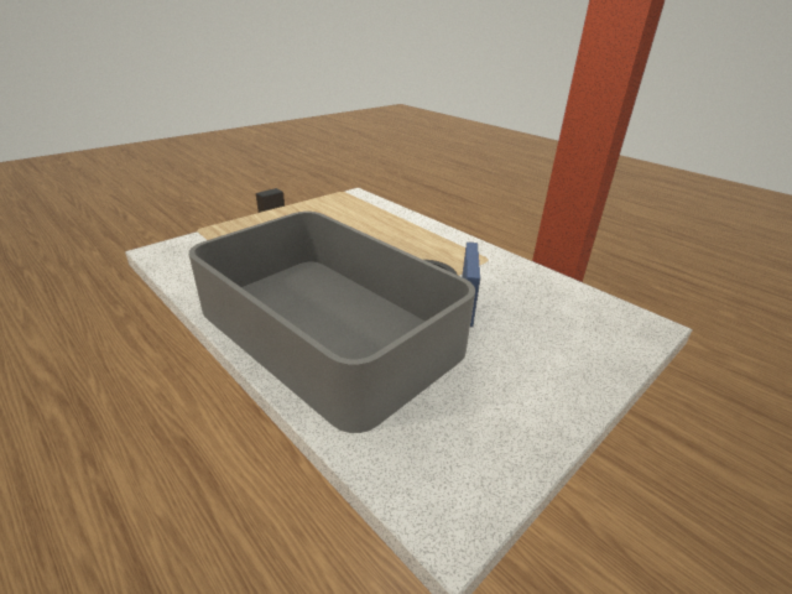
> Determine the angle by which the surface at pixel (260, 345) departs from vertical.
0°
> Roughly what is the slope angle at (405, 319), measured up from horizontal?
1°
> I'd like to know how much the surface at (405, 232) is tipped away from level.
0°
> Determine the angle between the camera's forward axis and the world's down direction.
57°
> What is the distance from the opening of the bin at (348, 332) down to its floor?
90 millimeters
